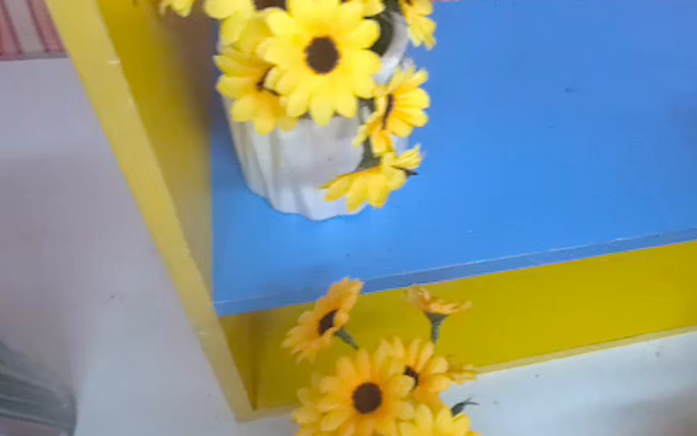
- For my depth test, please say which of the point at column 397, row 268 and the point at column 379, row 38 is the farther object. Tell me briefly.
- the point at column 397, row 268
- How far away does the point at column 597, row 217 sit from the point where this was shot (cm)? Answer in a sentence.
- I'd estimate 31.1 cm.
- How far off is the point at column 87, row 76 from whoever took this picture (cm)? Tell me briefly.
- Approximately 18.7 cm.
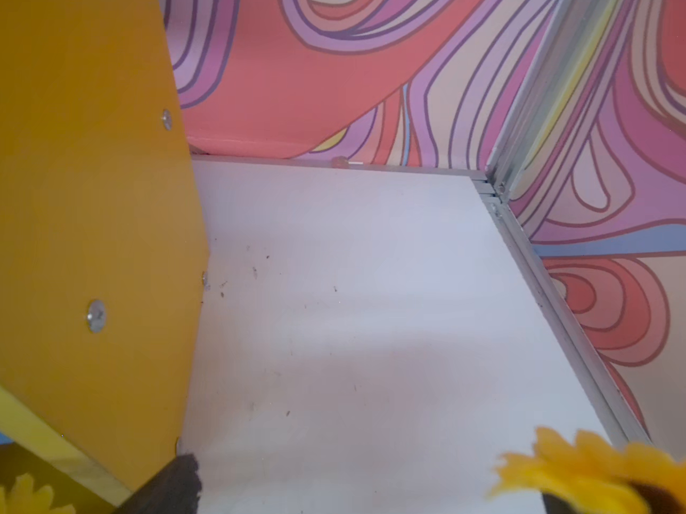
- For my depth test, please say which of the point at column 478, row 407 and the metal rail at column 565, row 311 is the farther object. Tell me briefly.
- the metal rail at column 565, row 311
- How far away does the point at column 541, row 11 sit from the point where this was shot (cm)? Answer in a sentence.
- I'd estimate 39.7 cm.
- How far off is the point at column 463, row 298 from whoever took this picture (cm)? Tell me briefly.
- Approximately 34.3 cm.
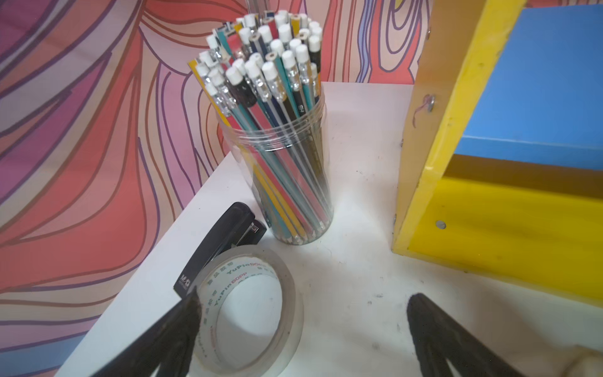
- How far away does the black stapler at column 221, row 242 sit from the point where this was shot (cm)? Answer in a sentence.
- I'd estimate 21.2 cm.
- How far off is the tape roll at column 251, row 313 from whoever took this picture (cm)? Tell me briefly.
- Approximately 20.7 cm.
